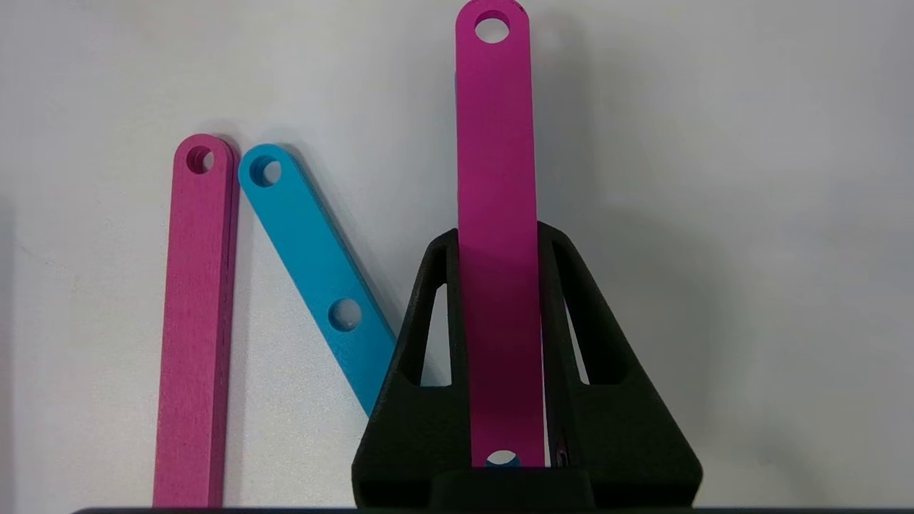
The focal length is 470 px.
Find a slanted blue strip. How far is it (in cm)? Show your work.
Pixel: (313, 265)
Opposite edges: (297, 288), (352, 258)
Apparent size = √((352 − 297)² + (288 − 258)²) = 63 px
Real size ≈ 1.9 cm
Depth = focal length × real size ÷ apparent size = 470 × 1.9 ÷ 63 = 14.2 cm
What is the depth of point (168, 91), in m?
0.154
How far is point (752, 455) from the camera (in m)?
0.134
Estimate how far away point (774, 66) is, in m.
0.140
